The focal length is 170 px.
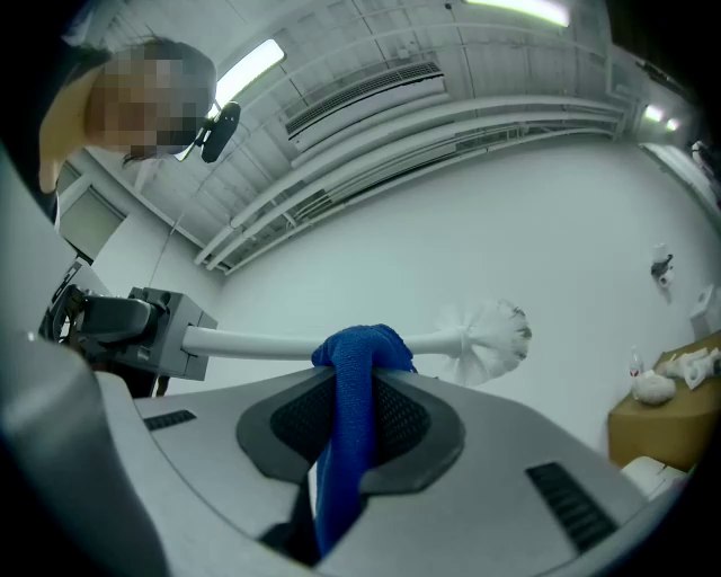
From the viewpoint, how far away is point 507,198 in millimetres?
843

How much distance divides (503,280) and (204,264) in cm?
305.6

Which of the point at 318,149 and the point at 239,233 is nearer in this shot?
the point at 318,149

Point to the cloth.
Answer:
(358, 371)

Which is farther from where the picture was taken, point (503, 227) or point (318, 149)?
point (318, 149)

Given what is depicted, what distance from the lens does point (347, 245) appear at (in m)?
1.270

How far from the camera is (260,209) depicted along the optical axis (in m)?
1.616

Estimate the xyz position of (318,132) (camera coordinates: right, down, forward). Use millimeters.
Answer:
(-306, -1171, 1042)

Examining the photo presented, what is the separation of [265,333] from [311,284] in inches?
21.33

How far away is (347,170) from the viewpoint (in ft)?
3.973

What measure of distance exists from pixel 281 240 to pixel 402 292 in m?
1.416

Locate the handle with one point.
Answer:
(260, 343)

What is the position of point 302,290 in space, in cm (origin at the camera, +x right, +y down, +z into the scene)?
(-41.9, 4.9, 125.0)

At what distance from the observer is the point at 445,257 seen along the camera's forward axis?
87.3 centimetres

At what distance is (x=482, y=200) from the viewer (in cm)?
92.7

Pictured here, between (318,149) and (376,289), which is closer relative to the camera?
(376,289)

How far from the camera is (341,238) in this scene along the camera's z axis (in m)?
1.341

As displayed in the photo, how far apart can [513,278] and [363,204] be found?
4.150ft

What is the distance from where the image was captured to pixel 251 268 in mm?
1841
